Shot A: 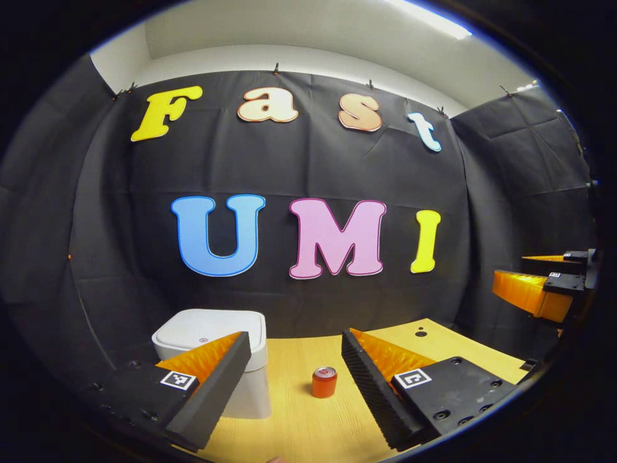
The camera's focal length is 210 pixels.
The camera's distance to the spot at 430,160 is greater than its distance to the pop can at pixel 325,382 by 40 centimeters.
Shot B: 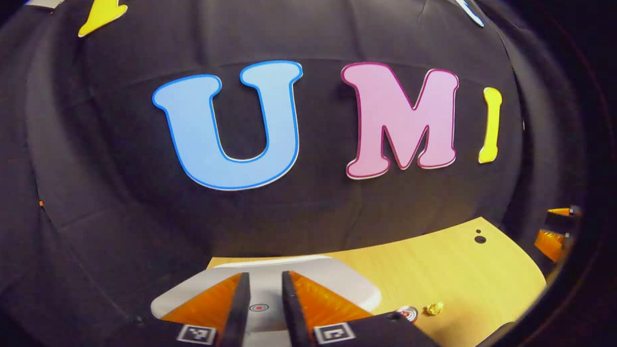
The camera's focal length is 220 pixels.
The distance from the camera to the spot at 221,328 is 6 centimeters.
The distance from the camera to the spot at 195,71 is 37 centimeters.
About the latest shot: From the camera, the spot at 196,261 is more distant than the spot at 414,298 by 16 centimeters.
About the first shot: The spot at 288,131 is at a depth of 67 centimeters.
